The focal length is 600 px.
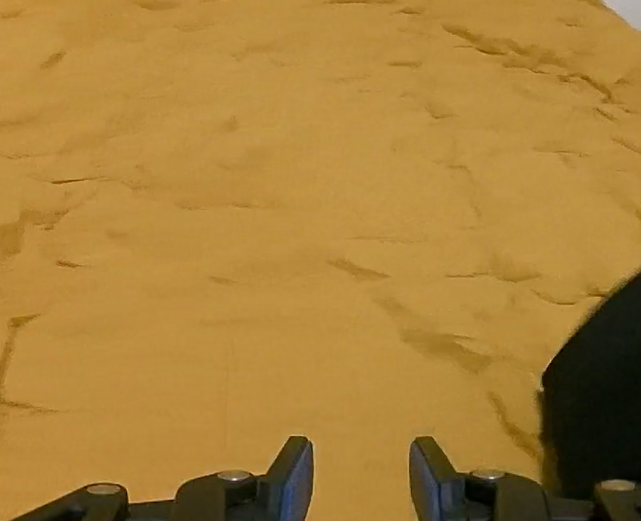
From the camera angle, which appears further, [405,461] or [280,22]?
[280,22]

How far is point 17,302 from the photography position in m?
0.344

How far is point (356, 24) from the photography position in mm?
993

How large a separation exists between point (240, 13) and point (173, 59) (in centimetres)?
24.4

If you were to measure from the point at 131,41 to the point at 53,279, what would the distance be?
44.8 centimetres

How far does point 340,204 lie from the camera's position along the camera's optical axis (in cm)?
52.7

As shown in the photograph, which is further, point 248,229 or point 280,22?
point 280,22

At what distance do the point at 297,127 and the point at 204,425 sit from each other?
1.284 ft

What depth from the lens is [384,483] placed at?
31.0 centimetres

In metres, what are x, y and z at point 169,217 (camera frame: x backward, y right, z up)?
(-0.447, -0.116, 0.034)

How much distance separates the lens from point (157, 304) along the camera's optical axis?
0.380 meters

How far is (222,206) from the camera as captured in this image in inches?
18.78

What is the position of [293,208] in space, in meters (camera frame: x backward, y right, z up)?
(-0.503, -0.023, 0.044)

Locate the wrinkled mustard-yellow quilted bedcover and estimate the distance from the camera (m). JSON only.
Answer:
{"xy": [239, 158], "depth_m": 0.546}

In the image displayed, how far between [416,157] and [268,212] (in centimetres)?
22.7

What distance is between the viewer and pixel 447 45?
3.432ft

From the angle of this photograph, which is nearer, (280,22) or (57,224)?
(57,224)

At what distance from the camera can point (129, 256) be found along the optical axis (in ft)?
1.333
